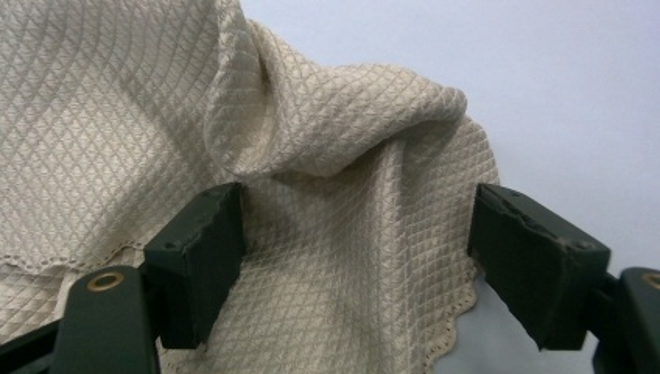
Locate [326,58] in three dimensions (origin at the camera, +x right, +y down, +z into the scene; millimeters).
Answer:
(-1, -57, 151)

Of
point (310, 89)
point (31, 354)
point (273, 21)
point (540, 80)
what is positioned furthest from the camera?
point (273, 21)

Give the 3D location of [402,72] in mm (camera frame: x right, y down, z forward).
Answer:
(19, -29, 86)

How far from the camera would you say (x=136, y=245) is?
0.334 ft

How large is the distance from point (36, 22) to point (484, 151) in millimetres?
127

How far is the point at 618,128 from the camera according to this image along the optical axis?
0.405ft

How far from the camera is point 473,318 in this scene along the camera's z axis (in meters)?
0.099

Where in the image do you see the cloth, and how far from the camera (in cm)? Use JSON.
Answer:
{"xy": [117, 117], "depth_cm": 9.6}

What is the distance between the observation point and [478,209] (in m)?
0.090

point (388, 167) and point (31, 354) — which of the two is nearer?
point (31, 354)

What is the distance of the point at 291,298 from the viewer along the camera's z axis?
0.323 ft

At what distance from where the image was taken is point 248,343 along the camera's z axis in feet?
0.303

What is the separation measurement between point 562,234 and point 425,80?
0.047 metres

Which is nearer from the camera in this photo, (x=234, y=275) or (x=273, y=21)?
(x=234, y=275)

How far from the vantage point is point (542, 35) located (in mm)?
150

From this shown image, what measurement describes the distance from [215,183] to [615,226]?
12.6 cm

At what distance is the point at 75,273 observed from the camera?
95mm

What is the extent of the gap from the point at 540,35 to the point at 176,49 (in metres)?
0.152
